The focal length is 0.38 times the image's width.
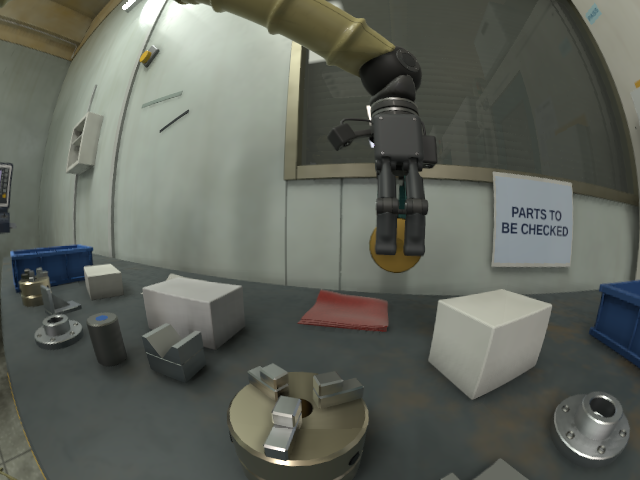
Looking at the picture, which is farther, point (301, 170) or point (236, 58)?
point (236, 58)

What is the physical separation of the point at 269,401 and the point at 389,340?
0.211 meters

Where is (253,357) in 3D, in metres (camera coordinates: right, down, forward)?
(-0.074, 0.131, 0.241)

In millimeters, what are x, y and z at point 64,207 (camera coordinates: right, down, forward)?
(-2068, -263, 1147)

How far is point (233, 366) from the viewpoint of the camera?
218 mm

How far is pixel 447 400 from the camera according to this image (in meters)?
0.157

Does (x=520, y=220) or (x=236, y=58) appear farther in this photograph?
(x=236, y=58)

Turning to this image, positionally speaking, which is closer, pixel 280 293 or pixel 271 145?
pixel 280 293

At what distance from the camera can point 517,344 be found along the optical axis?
15.2 centimetres

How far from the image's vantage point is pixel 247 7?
189 mm

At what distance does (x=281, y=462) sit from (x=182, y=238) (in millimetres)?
778

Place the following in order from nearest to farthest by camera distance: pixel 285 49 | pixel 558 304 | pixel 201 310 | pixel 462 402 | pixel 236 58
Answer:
pixel 462 402
pixel 201 310
pixel 558 304
pixel 285 49
pixel 236 58

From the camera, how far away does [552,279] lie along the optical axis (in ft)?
1.365

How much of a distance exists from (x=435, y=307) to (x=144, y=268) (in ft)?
2.764

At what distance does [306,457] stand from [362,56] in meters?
0.363

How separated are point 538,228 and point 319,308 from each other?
54.7 centimetres

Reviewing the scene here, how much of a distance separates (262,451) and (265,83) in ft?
2.535

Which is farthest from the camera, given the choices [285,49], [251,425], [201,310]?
[285,49]

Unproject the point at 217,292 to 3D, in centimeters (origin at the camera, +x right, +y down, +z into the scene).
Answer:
(-12.8, 6.6, 27.8)

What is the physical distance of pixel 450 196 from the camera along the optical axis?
1.608 ft

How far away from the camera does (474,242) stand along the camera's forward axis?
1.575ft

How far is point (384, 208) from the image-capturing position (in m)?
0.227

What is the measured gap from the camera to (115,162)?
82.0cm
